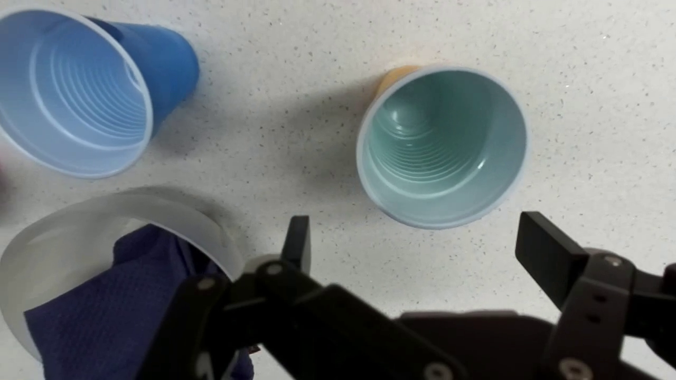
I'd like the distance from the camera to pixel (534,324). Answer in inches. Round it. Leave out the unit.
Answer: 4
how far away is the teal cup located at (449,153) from the camera in this shot
Answer in inches. Round it. Leave out the unit.
Answer: 11
Tell me the distance between the camera and pixel (599,74). Answer in inches. Round it. Leave out the unit.
Answer: 12
Please determine how far apart pixel (584,151) and the teal cup located at (449,153) are. Answer in inches. Round it. Leave out the unit.
Answer: 6
how about pixel (599,173), is it farther than 7.4 in from the camera
Return a boolean.
Answer: True
how far away is pixel (344,235) from pixel (599,173)
Answer in inches. Round it. Leave out the unit.
Answer: 9
